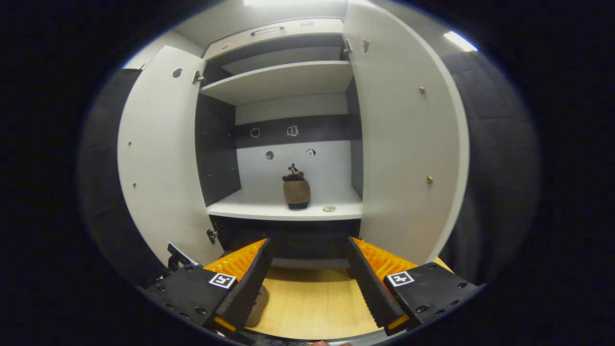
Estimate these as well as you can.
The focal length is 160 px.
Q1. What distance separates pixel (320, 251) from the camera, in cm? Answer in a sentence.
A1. The depth of pixel (320, 251) is 45.8 centimeters.

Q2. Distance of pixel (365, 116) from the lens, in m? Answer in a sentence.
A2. Pixel (365, 116) sits 0.274 meters from the camera.

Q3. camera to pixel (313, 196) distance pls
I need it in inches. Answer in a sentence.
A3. In this image, the depth of pixel (313, 196) is roughly 20.6 inches.

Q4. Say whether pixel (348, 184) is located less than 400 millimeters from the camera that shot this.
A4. no

